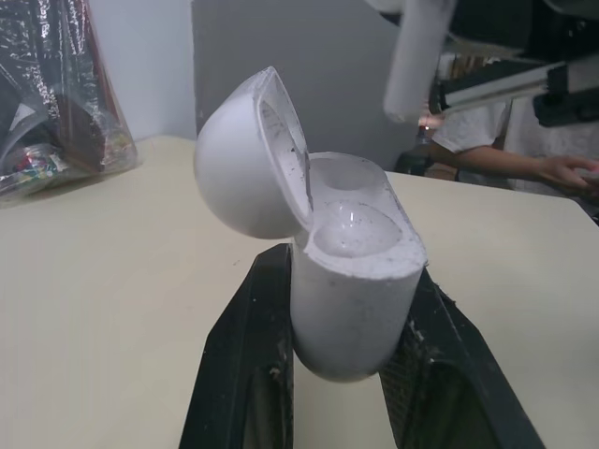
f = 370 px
Input: Depth estimate for the spot at pixel (525, 173), please. Tell me briefly.
Output: Looks like 0.911 metres.
Input: Need depth of the point @ (346, 172) from the camera. Tell me briefly.
Output: Estimated at 0.079 metres.
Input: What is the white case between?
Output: The two black gripper fingers
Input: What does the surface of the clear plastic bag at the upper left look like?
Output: It is crinkled and shiny, with bright reflections.
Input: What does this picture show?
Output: A black gripper holds an open white case above a pale tabletop, with a plastic bag, a grey panel and part of a person in the background.
Input: The spot at pixel (453, 144) vs the point @ (351, 282): is the first one nearer the camera?
Output: No.
